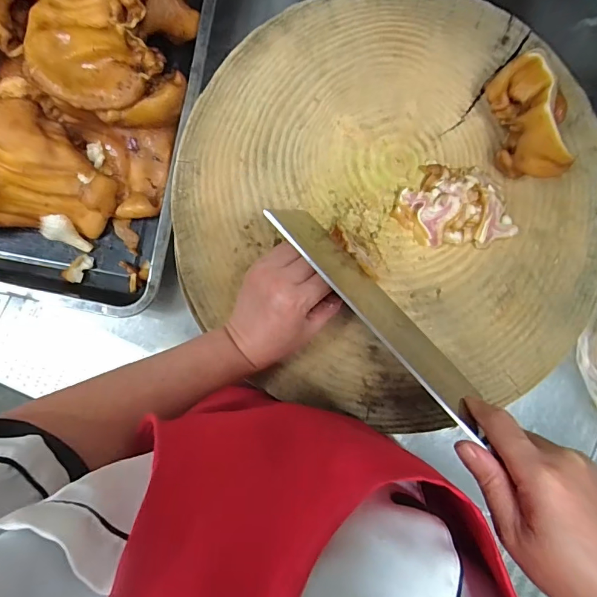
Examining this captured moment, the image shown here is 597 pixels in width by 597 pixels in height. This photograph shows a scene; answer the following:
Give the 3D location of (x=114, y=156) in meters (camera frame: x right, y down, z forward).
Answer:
(-0.214, -0.165, 0.470)

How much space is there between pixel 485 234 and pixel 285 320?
233 millimetres

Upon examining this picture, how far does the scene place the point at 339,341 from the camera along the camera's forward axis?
0.419 meters

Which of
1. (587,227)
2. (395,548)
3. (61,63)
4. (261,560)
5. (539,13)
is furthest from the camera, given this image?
(539,13)

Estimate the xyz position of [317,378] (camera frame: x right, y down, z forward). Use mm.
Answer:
(19, 81, 413)

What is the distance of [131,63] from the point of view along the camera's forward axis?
0.411 meters

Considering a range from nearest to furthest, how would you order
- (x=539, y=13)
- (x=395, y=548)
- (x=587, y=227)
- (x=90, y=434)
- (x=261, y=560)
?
1. (x=261, y=560)
2. (x=395, y=548)
3. (x=90, y=434)
4. (x=587, y=227)
5. (x=539, y=13)

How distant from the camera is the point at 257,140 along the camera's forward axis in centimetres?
41.4

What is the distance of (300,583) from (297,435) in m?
0.102

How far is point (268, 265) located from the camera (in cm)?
35.6

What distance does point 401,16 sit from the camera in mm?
423

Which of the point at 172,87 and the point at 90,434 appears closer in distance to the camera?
the point at 90,434

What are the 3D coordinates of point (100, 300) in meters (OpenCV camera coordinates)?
(-0.234, 0.002, 0.477)

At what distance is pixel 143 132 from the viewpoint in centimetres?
44.8

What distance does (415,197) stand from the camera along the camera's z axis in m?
0.419

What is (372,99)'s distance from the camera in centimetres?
42.4

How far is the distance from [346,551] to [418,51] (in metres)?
0.460

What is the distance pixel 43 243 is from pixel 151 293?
160 mm

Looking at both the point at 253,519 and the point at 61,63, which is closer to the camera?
the point at 253,519

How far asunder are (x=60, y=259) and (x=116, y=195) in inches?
3.91

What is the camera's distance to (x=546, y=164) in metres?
0.385

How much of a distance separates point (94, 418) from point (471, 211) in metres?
0.378

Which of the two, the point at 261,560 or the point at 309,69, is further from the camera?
the point at 309,69
